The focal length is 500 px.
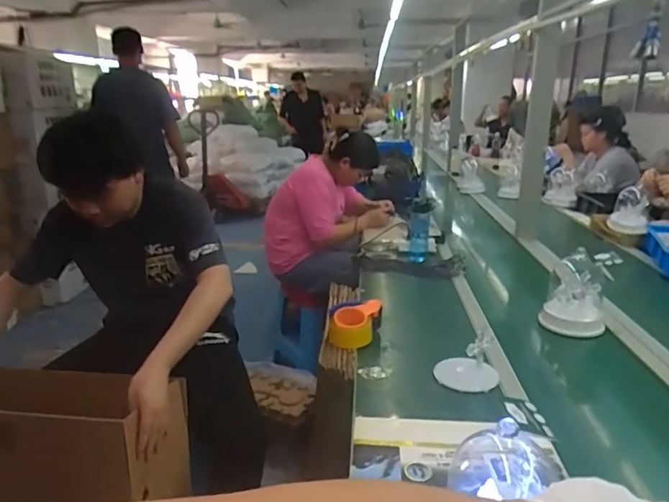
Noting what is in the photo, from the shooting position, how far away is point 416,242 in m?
1.84

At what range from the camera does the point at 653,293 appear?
1.76 meters

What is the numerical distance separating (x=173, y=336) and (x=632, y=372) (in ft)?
3.55

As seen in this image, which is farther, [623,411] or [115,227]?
[115,227]

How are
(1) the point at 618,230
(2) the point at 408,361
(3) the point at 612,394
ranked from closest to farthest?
(2) the point at 408,361
(3) the point at 612,394
(1) the point at 618,230

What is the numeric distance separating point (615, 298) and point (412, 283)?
0.93 m

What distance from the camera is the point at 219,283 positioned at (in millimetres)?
1210

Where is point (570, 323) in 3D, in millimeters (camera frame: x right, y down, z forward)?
(602, 184, 1273)

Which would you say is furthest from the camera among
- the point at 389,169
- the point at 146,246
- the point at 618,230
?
the point at 389,169

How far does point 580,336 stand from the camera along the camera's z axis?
127.3 centimetres

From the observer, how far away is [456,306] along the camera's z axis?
5.217 ft

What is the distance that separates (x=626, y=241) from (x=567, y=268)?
3.087 ft

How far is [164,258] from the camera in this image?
137.0 centimetres

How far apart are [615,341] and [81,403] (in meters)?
1.28

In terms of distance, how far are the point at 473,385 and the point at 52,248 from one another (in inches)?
46.23

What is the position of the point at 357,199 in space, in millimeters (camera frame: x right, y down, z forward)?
(108, -246, 2386)

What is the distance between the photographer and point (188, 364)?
4.819 ft

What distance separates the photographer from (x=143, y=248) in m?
1.36

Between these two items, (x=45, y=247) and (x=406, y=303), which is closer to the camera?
(x=45, y=247)

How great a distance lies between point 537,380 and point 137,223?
1.17 m

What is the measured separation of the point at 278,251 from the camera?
2.19 metres

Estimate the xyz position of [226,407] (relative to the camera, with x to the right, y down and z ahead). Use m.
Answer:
(-0.338, 0.489, 1.562)

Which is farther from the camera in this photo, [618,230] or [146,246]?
[618,230]
